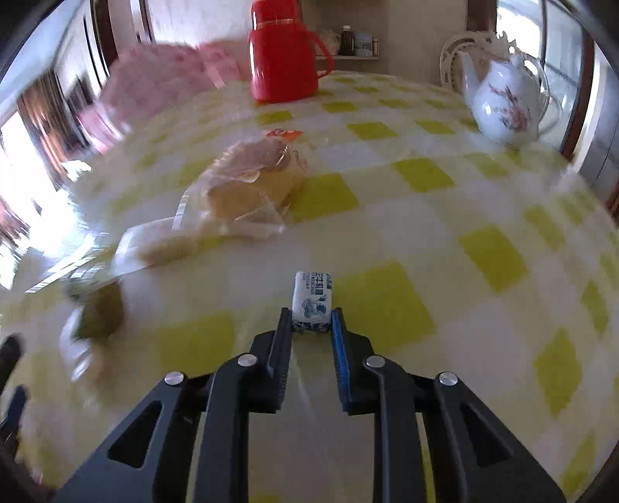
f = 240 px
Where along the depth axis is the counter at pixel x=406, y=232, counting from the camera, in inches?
It's roughly 6.5 inches from the lens.
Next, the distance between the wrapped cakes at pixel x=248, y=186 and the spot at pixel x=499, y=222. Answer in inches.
Looks like 8.4 inches.
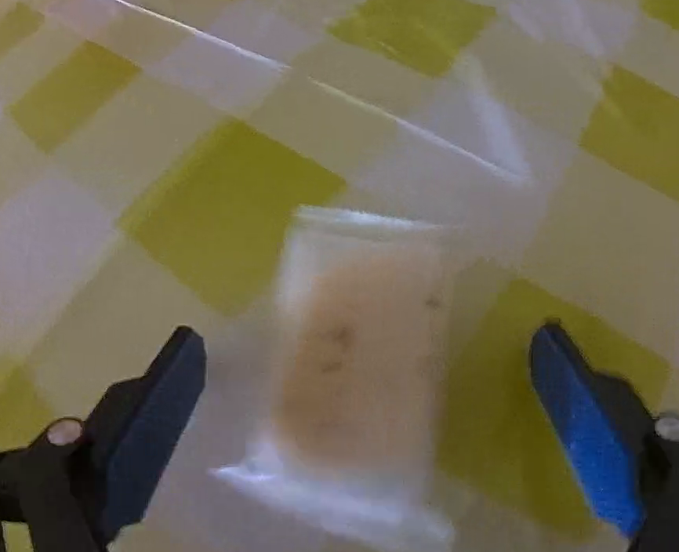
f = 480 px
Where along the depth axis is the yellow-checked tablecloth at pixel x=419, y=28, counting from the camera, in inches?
It's roughly 7.0 inches from the lens.
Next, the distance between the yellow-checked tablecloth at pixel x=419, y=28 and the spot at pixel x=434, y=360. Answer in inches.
Looks like 5.3 inches.
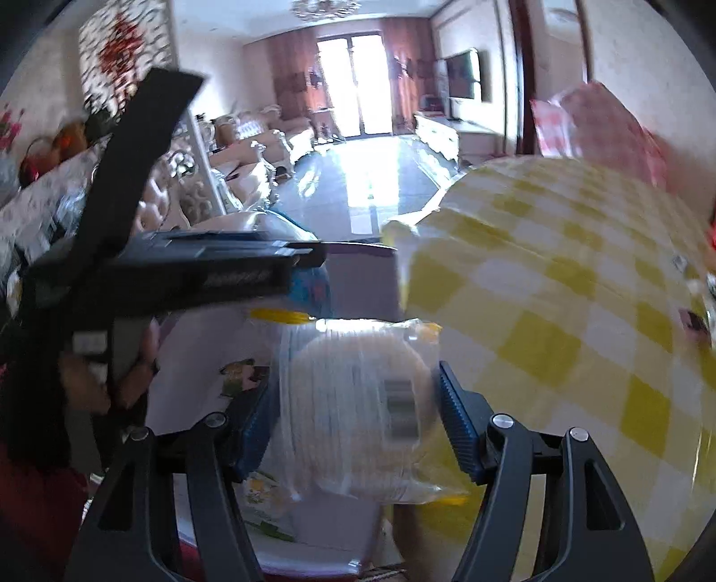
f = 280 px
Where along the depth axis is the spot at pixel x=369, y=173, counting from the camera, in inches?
It's roughly 115.3 inches from the lens.
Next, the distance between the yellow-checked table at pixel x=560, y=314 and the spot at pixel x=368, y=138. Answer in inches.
Looks like 202.1 inches.
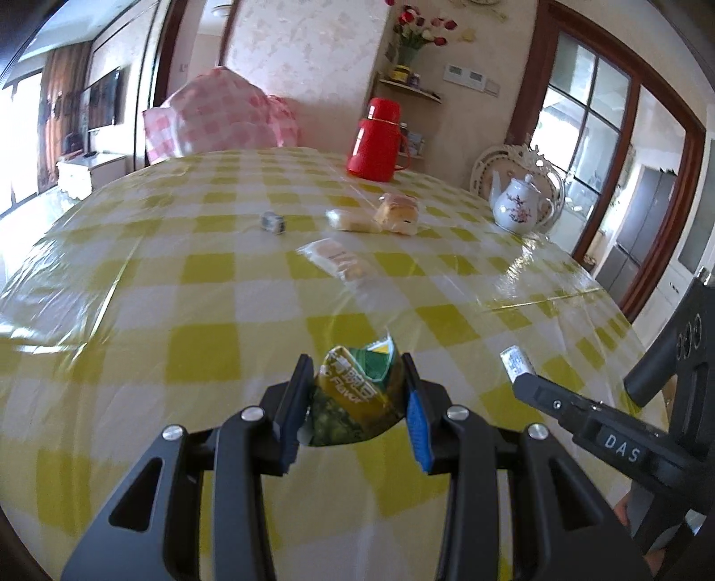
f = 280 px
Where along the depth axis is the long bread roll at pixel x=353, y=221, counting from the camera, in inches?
It's roughly 15.4 inches from the lens.
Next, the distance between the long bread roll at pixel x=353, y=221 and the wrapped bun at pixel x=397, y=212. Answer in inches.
Looks like 2.9 inches.
